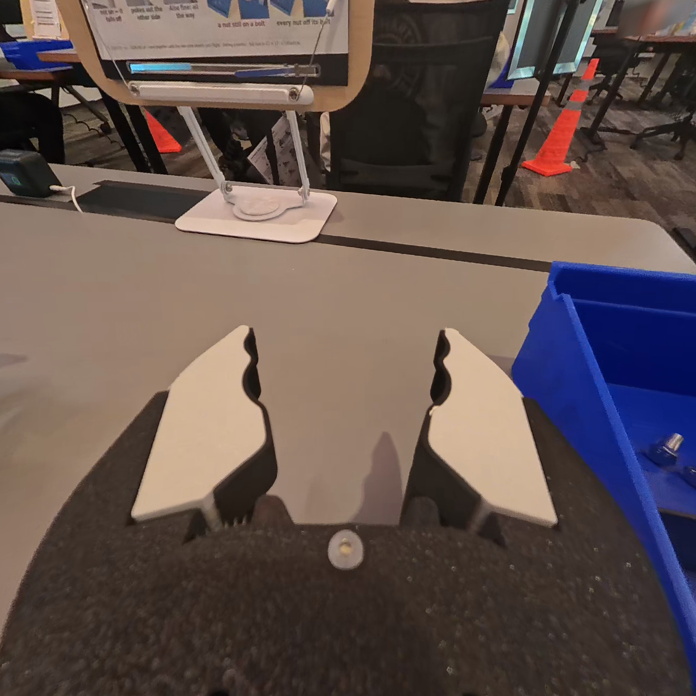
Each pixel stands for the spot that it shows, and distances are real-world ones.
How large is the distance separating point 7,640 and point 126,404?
0.801ft

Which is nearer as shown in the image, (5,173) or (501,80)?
(5,173)

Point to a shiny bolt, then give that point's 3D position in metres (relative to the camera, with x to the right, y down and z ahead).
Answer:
[666,450], at (0.217, 0.070, 0.199)

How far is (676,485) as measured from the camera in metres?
0.20

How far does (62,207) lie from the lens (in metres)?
0.49

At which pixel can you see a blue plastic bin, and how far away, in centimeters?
(564, 376), 16.3 centimeters

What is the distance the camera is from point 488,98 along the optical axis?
115.3 cm

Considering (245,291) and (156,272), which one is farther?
(156,272)

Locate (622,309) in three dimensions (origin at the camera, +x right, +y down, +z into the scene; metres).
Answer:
(0.191, -0.027, 0.204)

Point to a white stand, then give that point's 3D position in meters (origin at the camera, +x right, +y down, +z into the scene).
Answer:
(260, 216), at (-0.135, -0.202, 0.449)

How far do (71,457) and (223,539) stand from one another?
25.2cm

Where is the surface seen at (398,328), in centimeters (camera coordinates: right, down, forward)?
(5.2, -2.0, 30.0)

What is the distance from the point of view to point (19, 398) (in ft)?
0.82

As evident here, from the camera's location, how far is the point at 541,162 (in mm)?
2524

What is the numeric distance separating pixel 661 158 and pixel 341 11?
4.11 metres

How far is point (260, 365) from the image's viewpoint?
271 mm

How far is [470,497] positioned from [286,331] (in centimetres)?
25.7

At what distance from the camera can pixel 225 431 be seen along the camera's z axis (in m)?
0.07

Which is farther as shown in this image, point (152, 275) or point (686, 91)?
point (686, 91)

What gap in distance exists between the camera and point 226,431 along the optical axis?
7.5 cm
